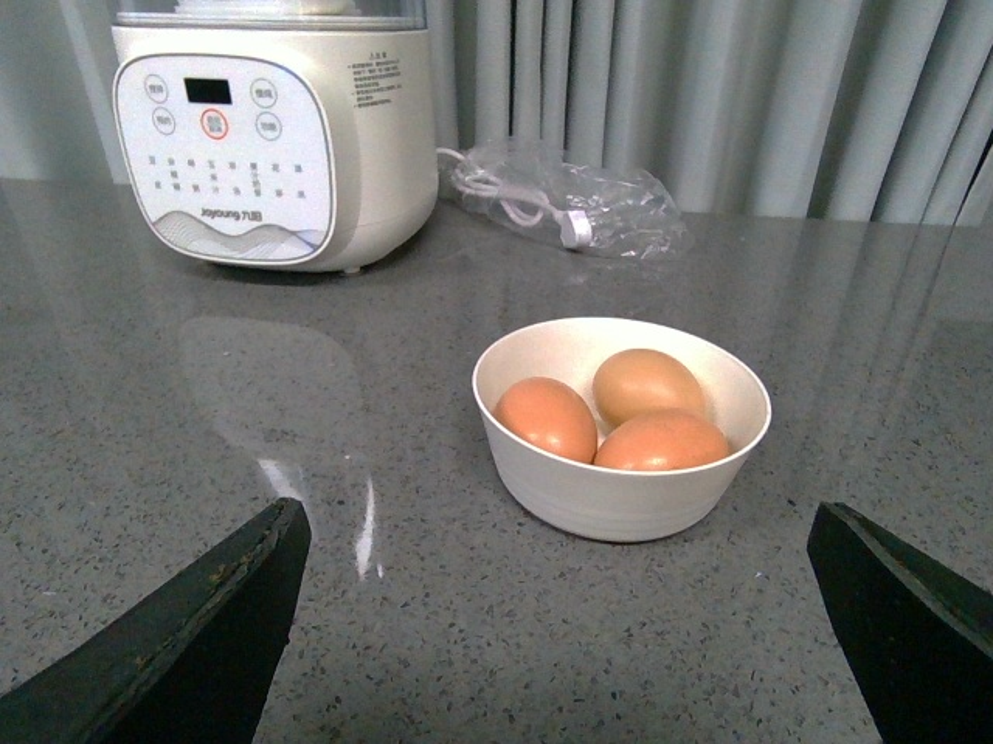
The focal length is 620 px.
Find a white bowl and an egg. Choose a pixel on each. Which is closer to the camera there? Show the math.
White bowl: pixel (595, 502), depth ≈ 21.6 cm
Egg: pixel (539, 409), depth ≈ 24.7 cm
Compare the depths: 21.6 < 24.7
Closer: white bowl
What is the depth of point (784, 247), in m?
0.552
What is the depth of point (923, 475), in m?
0.278
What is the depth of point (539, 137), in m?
0.624
